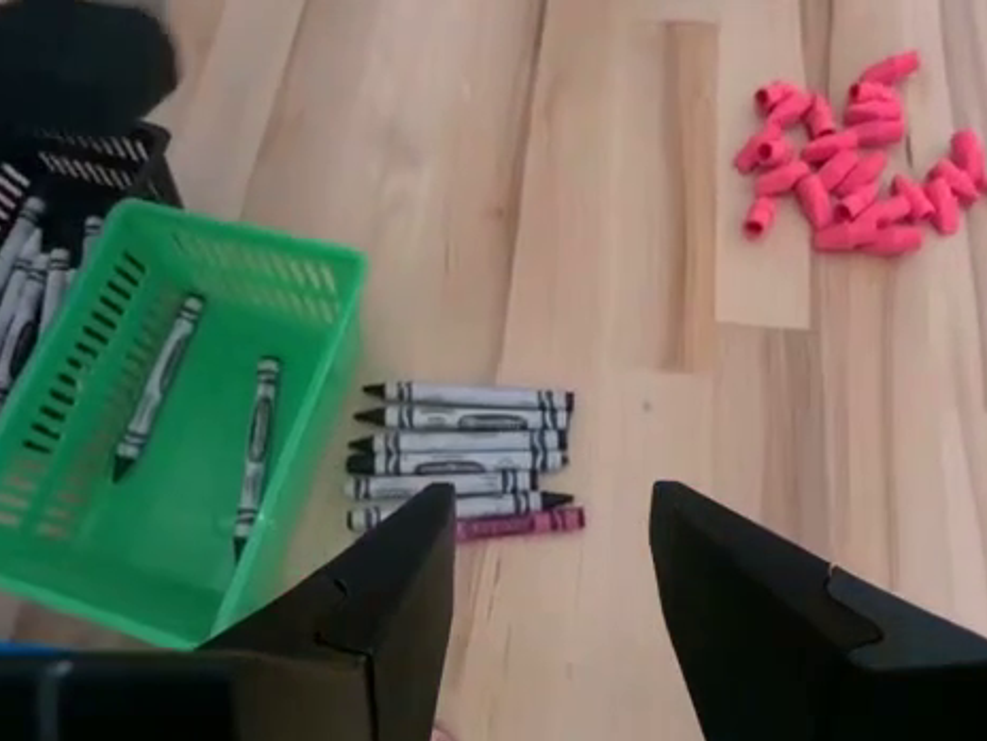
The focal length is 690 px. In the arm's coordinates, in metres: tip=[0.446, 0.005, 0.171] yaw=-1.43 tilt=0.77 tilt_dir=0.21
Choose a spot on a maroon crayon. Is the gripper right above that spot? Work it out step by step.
Maroon crayon: at (564, 520)
Spot straight below the gripper: (551, 610)
Gap right in the image ~ 0.006 m
Gap up in the image ~ 0.034 m
Image right, in the arm's axes = (cos(yaw), sin(yaw)) = (cos(-1.43), sin(-1.43)) = (0.140, -0.990)
Image up, in the arm's axes = (-sin(yaw), cos(yaw)) = (0.990, 0.140)
Move = gap right * image right + gap up * image up = 0.006 * (0.140, -0.990) + 0.034 * (0.990, 0.140) = (0.035, -0.001) m
New position = tip + move = (0.446, 0.005) + (0.035, -0.001) = (0.481, 0.004) m
Distance to move = sqrt(0.035**2 + (-0.001)**2) = 0.035 m
Lined up (within 0.02 m)? 0.035 >= 0.02, so no
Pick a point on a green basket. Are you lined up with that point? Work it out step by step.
Green basket: at (109, 550)
Spot straight below the gripper: (551, 610)
Gap right in the image ~ -0.181 m
Gap up in the image ~ 0.024 m
Image right, in the arm's axes = (cos(yaw), sin(yaw)) = (cos(-1.43), sin(-1.43)) = (0.140, -0.990)
Image up, in the arm's axes = (-sin(yaw), cos(yaw)) = (0.990, 0.140)
Move = gap right * image right + gap up * image up = -0.181 * (0.140, -0.990) + 0.024 * (0.990, 0.140) = (-0.002, 0.183) m
New position = tip + move = (0.446, 0.005) + (-0.002, 0.183) = (0.444, 0.188) m
Distance to move = sqrt((-0.002)**2 + 0.183**2) = 0.183 m
Lined up (within 0.02 m)? 0.183 >= 0.02, so no
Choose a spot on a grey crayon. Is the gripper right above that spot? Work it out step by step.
Grey crayon: at (271, 369)
Spot straight below the gripper: (551, 610)
Gap right in the image ~ -0.119 m
Gap up in the image ~ 0.100 m
Image right, in the arm's axes = (cos(yaw), sin(yaw)) = (cos(-1.43), sin(-1.43)) = (0.140, -0.990)
Image up, in the arm's axes = (-sin(yaw), cos(yaw)) = (0.990, 0.140)
Move = gap right * image right + gap up * image up = -0.119 * (0.140, -0.990) + 0.100 * (0.990, 0.140) = (0.082, 0.132) m
New position = tip + move = (0.446, 0.005) + (0.082, 0.132) = (0.528, 0.137) m
Distance to move = sqrt(0.082**2 + 0.132**2) = 0.155 m
Lined up (within 0.02 m)? 0.155 >= 0.02, so no
